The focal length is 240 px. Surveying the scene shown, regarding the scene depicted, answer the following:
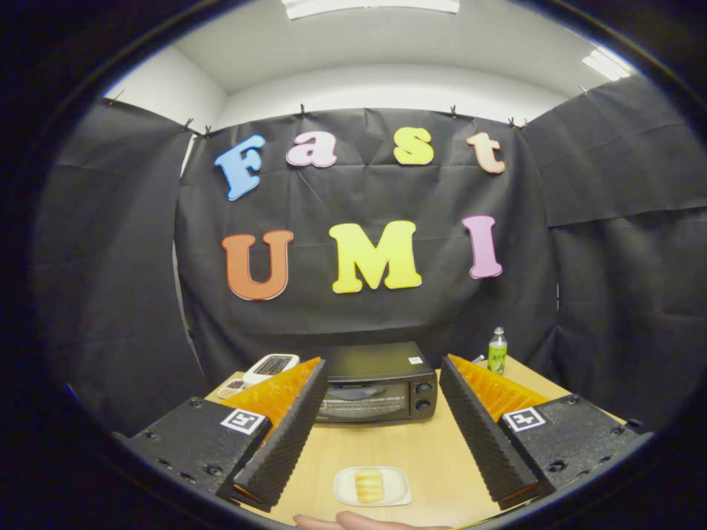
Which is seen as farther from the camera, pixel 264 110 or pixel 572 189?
pixel 264 110

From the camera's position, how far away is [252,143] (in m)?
1.034

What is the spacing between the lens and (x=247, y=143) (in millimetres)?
1033

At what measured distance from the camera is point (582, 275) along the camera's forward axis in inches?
27.66

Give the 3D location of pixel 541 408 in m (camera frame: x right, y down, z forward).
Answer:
(0.070, 0.064, 0.055)

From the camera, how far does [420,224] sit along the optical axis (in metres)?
0.984

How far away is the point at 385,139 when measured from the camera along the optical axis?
3.390 feet

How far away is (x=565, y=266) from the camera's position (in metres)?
0.808

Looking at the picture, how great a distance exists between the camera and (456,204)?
979 mm

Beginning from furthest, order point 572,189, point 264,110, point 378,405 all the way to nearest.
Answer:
point 264,110
point 572,189
point 378,405

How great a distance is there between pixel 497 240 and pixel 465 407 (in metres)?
1.036

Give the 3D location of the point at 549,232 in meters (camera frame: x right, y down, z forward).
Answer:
(0.955, -0.203, 0.900)

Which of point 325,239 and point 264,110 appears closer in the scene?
point 325,239

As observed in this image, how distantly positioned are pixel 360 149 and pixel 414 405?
3.809ft

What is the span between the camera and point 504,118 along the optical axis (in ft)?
3.366

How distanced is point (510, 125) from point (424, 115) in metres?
0.569

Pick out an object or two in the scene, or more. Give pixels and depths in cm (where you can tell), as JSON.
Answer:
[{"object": "black toaster oven", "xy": [379, 386], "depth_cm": 46.0}, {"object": "small white plate", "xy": [350, 492]}, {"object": "green bottle", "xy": [497, 351], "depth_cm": 59.4}, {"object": "white toaster", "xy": [270, 366], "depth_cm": 62.5}, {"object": "small dish", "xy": [230, 387], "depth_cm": 66.4}, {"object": "wooden table", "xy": [423, 450], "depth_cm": 35.7}]

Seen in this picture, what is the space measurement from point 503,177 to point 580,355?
108.3 centimetres
